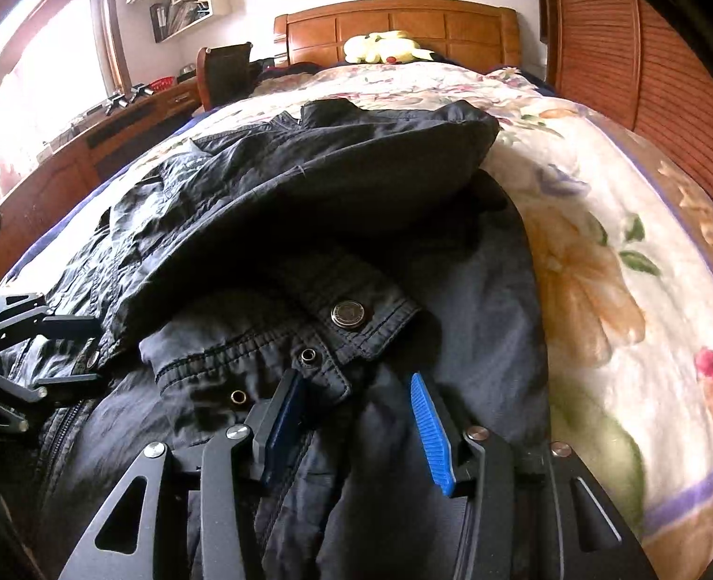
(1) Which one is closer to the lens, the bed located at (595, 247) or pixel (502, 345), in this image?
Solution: pixel (502, 345)
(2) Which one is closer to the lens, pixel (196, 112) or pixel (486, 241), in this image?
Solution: pixel (486, 241)
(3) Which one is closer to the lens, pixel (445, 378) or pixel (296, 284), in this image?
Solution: pixel (445, 378)
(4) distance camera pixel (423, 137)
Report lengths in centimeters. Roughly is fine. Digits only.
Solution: 14
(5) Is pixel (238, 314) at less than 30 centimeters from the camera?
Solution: yep
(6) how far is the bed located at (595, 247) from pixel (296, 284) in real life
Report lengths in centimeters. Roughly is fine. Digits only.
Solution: 23
